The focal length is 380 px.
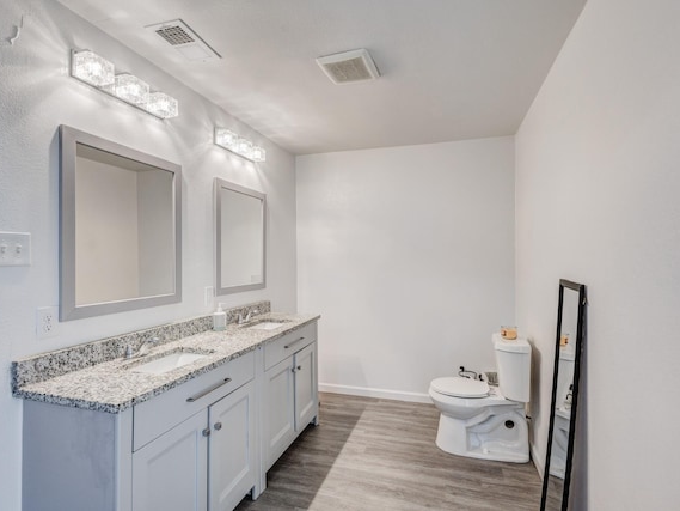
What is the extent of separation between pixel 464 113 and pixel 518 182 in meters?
0.81

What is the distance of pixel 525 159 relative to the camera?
2850 mm

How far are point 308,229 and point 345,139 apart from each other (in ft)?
3.24

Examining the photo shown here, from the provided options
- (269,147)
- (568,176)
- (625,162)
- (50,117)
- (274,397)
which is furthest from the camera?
(269,147)

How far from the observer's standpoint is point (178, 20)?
1.69 meters

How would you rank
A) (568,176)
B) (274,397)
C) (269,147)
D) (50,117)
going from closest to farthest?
(50,117) → (568,176) → (274,397) → (269,147)

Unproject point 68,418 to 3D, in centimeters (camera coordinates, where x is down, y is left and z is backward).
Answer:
(56, 93, -131)

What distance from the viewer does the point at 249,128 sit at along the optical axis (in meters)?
3.03

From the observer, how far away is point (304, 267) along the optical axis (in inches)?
152

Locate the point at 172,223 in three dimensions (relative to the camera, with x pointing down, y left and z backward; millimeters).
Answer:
(-188, 972, -2213)

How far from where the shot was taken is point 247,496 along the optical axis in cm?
211

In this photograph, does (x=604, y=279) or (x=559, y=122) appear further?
(x=559, y=122)

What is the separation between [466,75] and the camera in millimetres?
2215

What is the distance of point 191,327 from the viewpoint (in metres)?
2.27

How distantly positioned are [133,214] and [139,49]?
2.73 feet

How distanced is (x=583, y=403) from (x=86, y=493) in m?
1.90

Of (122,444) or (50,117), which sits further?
(50,117)

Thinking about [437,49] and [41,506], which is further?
[437,49]

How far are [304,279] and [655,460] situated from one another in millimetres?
3108

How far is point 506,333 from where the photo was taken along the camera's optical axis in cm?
266

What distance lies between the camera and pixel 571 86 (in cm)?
177

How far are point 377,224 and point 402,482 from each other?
84.9 inches

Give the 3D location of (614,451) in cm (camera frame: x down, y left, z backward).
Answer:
(68, -95, -129)
